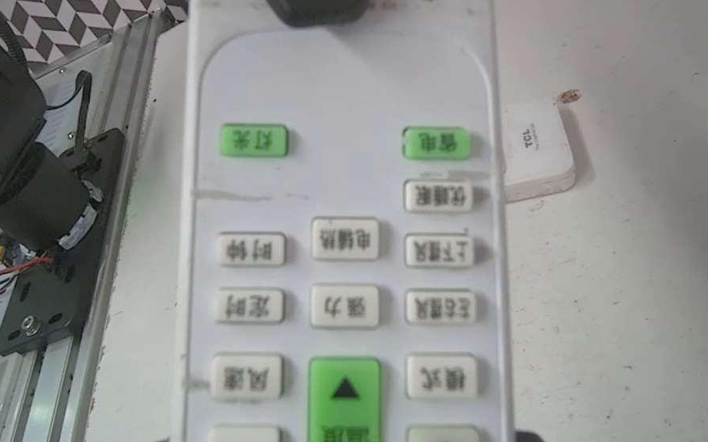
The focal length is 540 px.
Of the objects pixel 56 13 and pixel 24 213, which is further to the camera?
pixel 56 13

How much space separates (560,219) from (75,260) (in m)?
0.335

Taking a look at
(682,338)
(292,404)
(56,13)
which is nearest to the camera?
(292,404)

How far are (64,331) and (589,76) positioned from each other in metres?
0.374

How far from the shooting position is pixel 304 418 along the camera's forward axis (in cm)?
8.4

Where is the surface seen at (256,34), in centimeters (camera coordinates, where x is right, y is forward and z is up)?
(-1.7, 9.1, 3.1)

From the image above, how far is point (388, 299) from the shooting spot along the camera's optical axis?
8.7 centimetres

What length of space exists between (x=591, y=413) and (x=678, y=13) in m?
0.242

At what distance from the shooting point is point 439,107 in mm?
93

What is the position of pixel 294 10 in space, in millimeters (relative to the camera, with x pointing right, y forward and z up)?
(-10, 86, 33)

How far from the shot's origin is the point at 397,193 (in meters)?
0.090

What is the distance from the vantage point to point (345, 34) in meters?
0.092

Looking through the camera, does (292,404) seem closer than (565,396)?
Yes

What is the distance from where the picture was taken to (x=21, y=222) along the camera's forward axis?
1.234 ft

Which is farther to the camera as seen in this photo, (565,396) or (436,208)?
(565,396)

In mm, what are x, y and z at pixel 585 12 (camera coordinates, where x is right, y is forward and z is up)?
(156, 358, 133)

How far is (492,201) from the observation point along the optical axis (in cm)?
9.2

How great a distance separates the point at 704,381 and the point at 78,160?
460mm

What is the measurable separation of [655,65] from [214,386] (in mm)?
320

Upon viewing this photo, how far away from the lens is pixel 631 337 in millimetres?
235

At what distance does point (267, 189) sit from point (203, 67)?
0.024 meters

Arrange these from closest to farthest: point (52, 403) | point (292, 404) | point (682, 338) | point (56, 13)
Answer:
point (292, 404)
point (682, 338)
point (52, 403)
point (56, 13)

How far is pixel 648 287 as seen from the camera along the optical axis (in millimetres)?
244
